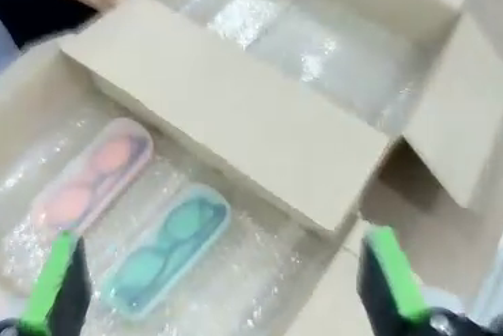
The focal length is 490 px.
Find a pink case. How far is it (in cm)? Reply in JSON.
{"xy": [91, 173], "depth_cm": 56.0}
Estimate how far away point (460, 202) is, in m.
0.482
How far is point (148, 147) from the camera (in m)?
0.580
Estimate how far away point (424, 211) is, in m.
0.541
